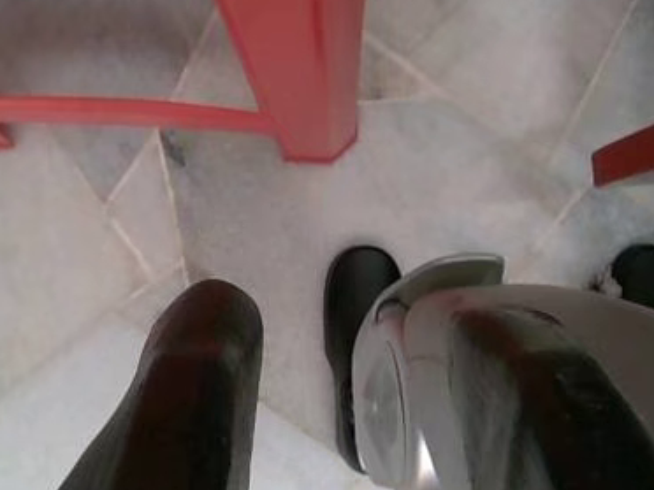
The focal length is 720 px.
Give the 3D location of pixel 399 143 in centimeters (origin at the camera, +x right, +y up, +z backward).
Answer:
(6.3, 8.8, -63.2)

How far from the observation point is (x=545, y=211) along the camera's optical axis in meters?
0.641

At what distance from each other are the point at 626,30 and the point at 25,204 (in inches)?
21.45

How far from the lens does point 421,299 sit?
0.295 meters

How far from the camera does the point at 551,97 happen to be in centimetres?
63.9

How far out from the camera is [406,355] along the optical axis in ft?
0.882

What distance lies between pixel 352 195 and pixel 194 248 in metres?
0.145

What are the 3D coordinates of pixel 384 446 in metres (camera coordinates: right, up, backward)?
(0.027, -0.098, -0.344)

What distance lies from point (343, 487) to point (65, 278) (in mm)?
307

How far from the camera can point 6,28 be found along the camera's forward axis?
60.6 centimetres

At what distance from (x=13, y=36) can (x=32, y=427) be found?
1.116ft

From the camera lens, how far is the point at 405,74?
0.631m

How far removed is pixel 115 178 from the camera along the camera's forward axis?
0.619m

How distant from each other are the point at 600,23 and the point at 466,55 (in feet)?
0.394

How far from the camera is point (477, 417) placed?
0.088 m

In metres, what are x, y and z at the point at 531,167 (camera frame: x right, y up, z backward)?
(0.179, 0.067, -0.640)

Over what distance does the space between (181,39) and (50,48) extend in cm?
11.2

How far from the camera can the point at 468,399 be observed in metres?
0.092
